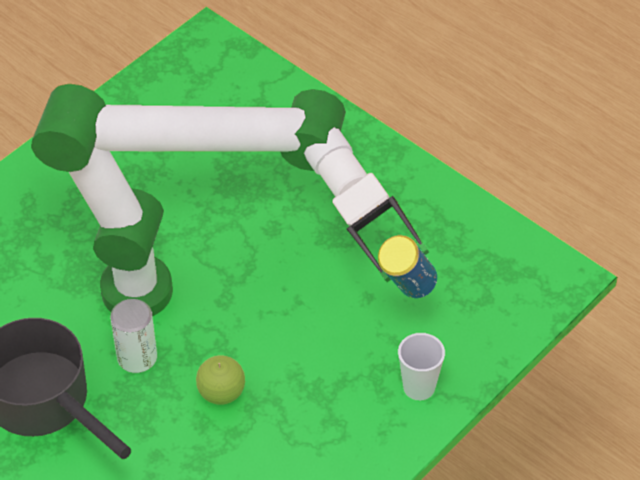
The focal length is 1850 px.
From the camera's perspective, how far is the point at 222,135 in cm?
293.2

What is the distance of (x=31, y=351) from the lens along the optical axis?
10.001 feet

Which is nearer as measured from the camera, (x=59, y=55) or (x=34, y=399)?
(x=34, y=399)

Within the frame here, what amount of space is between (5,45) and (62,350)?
1.84 meters

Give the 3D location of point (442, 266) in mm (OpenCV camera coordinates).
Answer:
(210, 45, 3166)

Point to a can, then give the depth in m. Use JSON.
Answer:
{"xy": [407, 267], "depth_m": 2.852}

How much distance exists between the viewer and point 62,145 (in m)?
2.79

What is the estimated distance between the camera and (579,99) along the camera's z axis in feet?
15.00

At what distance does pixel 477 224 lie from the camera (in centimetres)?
322.3

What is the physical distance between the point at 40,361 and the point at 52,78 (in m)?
1.71

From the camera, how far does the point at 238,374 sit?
2955mm

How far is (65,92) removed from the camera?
2813 millimetres

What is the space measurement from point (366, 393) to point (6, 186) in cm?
77.3

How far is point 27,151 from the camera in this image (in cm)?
333.3

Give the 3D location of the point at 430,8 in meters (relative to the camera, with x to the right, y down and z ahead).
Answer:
(0.286, -0.599, 4.773)

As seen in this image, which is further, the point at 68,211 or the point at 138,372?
the point at 68,211

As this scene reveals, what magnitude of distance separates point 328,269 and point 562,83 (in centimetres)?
162.1

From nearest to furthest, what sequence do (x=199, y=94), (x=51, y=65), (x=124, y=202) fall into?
(x=124, y=202) → (x=199, y=94) → (x=51, y=65)
